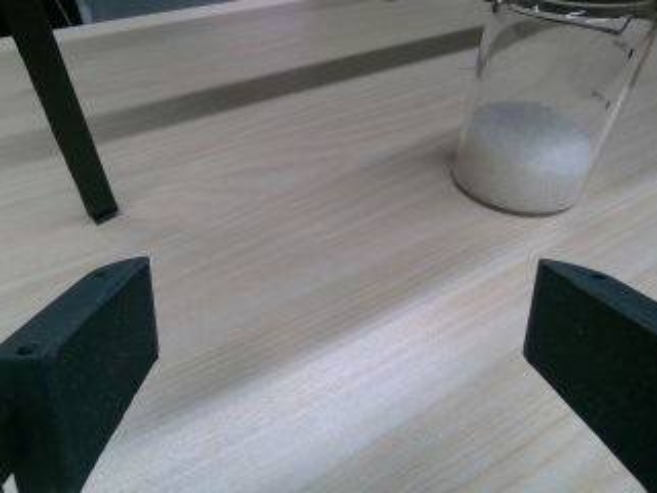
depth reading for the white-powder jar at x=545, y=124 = 22 centimeters
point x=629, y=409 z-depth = 8 centimeters
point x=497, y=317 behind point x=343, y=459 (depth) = 5 centimeters
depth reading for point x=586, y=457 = 15 centimeters
